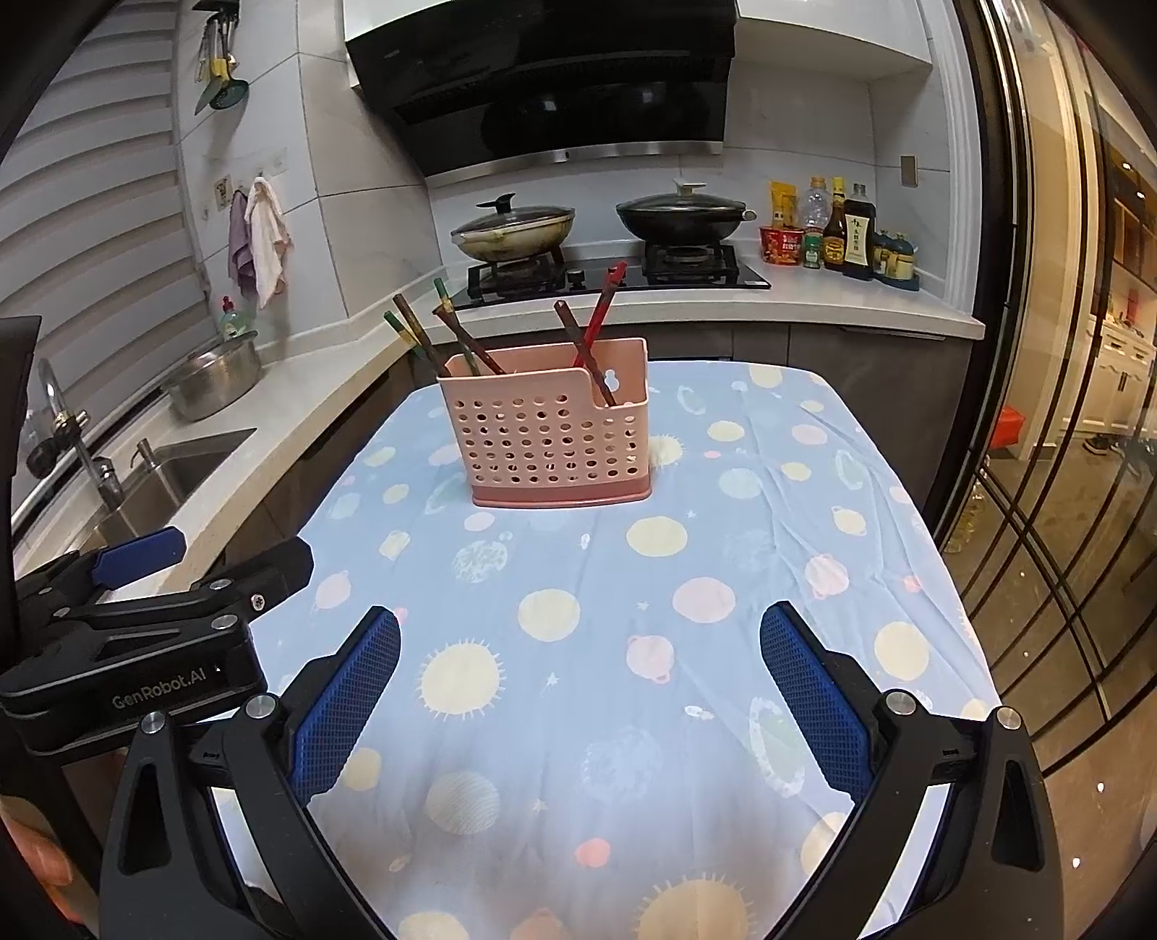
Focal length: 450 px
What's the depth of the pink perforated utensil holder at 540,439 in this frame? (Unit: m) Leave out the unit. 0.401
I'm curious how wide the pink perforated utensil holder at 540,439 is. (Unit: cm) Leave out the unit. 17.7
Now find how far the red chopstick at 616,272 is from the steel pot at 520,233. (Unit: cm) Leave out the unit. 69.4
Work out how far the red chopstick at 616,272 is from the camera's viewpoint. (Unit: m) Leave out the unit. 0.359
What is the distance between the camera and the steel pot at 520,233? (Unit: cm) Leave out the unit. 90.5
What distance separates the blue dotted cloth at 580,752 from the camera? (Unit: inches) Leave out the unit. 9.8
